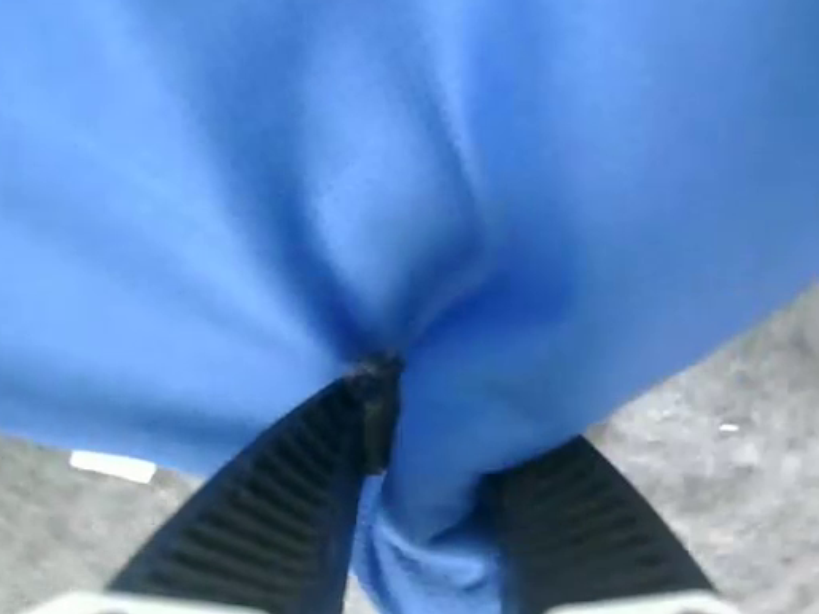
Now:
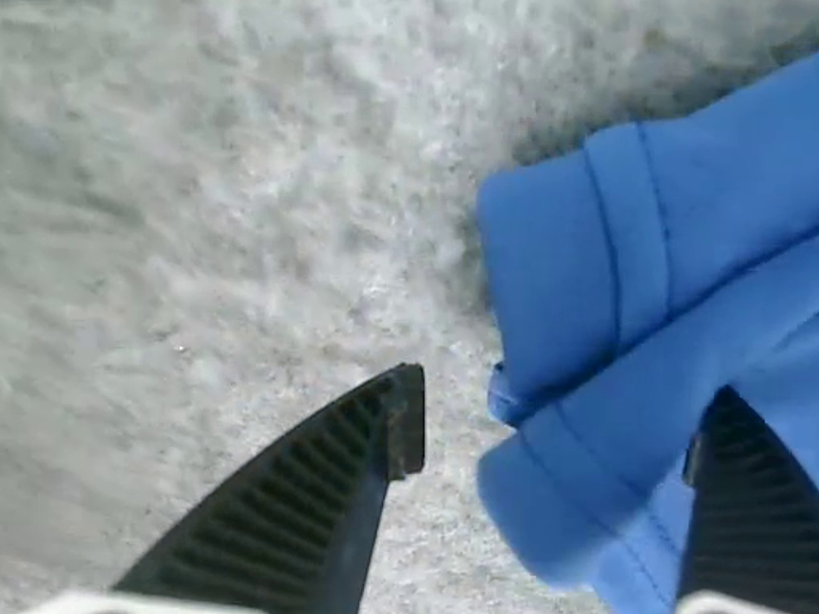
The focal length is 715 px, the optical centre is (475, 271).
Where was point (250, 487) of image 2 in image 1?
on the gripper
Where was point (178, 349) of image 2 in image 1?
hidden
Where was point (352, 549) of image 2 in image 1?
on the gripper
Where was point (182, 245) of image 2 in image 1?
hidden
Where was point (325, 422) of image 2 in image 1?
on the gripper
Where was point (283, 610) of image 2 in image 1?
on the gripper
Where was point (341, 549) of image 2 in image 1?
on the gripper
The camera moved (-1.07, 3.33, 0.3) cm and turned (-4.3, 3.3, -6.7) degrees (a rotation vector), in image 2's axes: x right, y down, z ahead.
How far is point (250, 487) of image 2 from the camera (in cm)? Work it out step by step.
Same point in image 1: it moves with the camera, so can't triangulate
Estimated depth ~ 9.6 cm
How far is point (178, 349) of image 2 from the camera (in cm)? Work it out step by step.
Same point in image 1: hidden, so can't triangulate
Estimated depth ~ 14.4 cm
